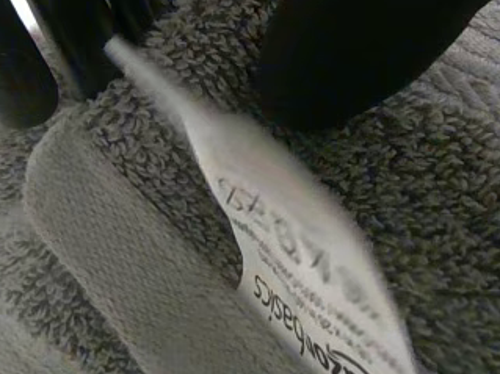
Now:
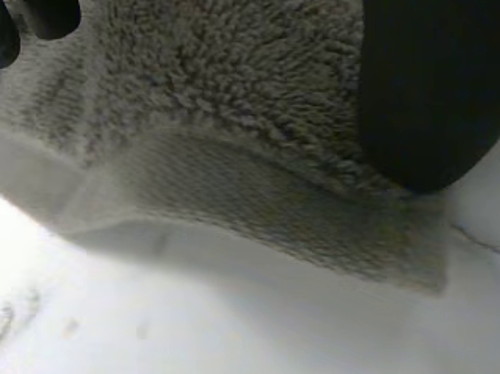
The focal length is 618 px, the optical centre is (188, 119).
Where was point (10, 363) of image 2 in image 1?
out of view
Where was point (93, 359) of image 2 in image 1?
out of view
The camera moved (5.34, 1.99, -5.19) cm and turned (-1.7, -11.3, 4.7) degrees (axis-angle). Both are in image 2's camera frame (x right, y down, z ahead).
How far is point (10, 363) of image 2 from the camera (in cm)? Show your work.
In image 1: out of view, so can't triangulate
Depth by eye: about 14.5 cm
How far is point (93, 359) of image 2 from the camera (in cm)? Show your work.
In image 1: out of view, so can't triangulate
Depth by eye: about 13.0 cm
